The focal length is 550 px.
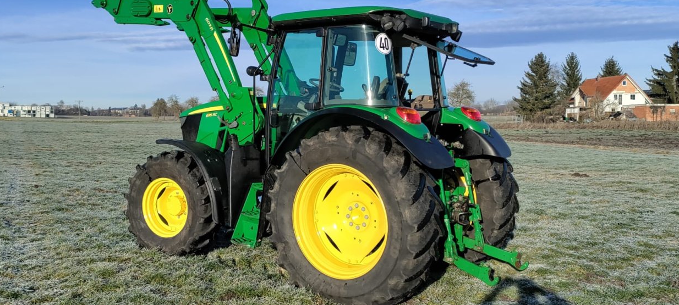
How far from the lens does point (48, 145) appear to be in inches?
889

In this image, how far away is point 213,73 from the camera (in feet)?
19.7

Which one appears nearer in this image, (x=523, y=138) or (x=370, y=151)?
(x=370, y=151)

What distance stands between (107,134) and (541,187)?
30.1 m

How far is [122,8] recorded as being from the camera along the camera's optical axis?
21.5 feet

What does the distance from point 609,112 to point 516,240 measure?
6576 cm

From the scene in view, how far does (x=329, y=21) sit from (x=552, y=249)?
3.93m

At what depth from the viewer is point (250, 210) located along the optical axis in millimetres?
5473

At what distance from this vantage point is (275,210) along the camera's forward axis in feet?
15.6

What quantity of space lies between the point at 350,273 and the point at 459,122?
75.7 inches

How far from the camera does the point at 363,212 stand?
463 cm

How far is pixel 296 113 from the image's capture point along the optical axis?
540cm

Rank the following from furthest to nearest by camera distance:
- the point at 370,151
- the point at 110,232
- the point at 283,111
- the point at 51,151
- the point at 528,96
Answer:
1. the point at 528,96
2. the point at 51,151
3. the point at 110,232
4. the point at 283,111
5. the point at 370,151

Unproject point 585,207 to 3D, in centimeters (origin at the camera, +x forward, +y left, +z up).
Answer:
(972, -420, -94)

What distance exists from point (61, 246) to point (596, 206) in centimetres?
845

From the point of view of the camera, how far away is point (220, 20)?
6.53m

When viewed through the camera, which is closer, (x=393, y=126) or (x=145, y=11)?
(x=393, y=126)

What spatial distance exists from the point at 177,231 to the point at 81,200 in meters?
4.10

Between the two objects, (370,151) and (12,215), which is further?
(12,215)

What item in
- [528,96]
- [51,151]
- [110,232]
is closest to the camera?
[110,232]

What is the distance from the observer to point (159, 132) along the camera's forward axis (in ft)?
134

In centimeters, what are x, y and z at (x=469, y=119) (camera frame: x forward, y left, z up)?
(545, -126, 33)

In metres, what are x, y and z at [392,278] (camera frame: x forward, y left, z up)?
(4.09, -0.39, -0.93)
